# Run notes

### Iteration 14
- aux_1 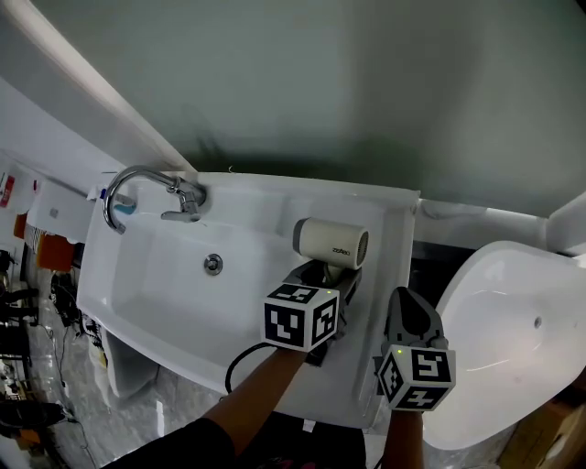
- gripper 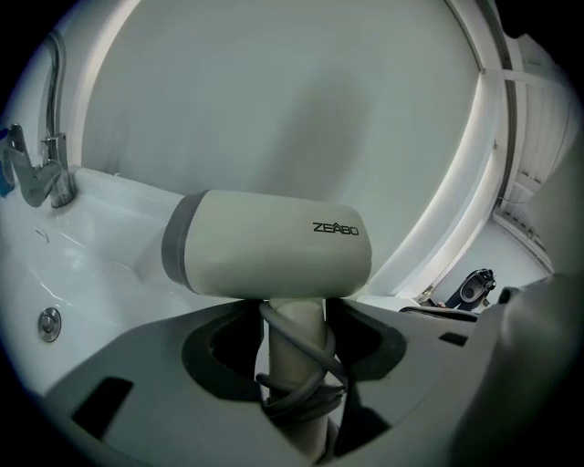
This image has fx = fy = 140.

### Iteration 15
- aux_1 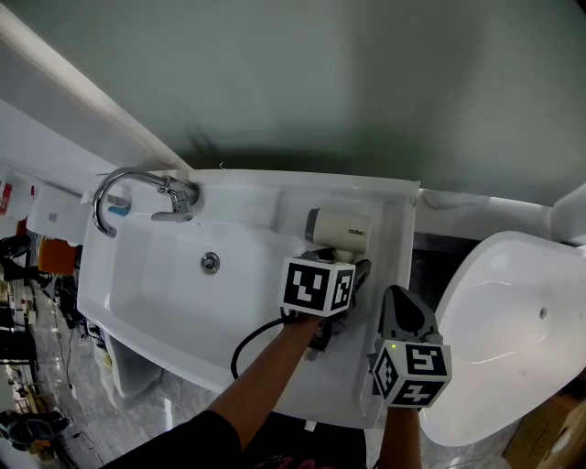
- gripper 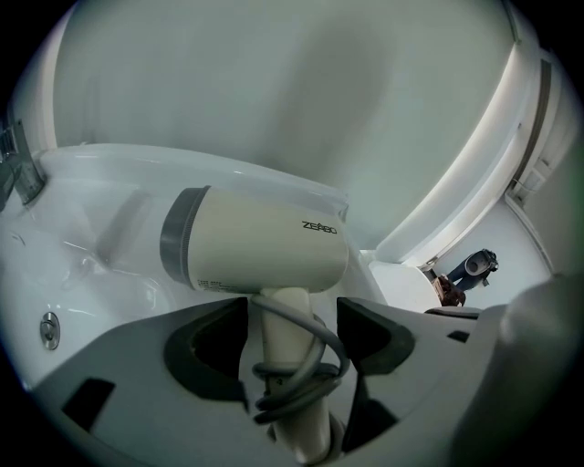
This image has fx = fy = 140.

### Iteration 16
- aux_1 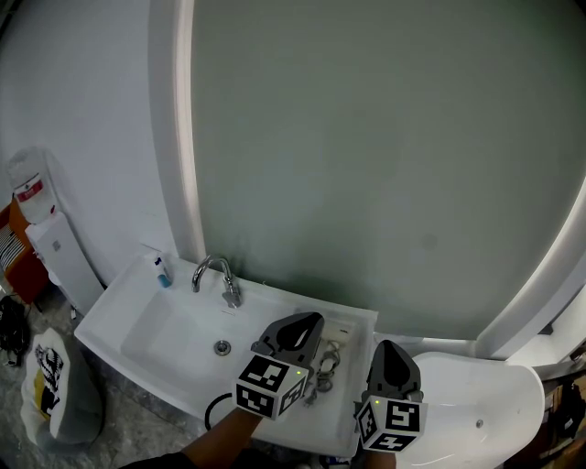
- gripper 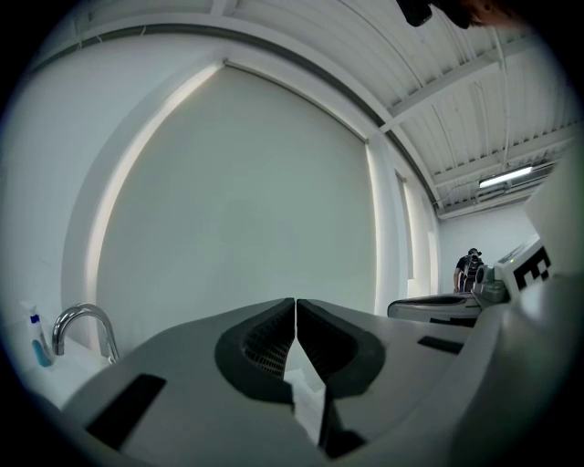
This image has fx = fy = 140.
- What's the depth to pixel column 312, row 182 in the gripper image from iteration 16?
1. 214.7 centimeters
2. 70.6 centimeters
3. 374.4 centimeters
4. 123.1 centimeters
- 2.
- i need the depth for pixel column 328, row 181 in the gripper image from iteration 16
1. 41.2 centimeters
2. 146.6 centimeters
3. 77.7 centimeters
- 3.
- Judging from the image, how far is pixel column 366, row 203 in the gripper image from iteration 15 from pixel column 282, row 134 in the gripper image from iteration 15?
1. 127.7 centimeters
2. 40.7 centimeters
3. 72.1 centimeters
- 2.
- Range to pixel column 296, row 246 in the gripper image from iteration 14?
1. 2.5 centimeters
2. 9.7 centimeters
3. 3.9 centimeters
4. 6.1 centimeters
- 4.
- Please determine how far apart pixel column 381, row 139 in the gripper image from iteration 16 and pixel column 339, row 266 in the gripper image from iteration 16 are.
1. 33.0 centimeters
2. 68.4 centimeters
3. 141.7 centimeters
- 3.
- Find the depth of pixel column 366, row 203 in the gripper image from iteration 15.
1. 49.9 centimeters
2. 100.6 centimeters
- 1.
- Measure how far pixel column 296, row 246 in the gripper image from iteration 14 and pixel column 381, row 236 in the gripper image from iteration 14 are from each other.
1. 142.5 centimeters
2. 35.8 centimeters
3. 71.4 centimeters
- 3.
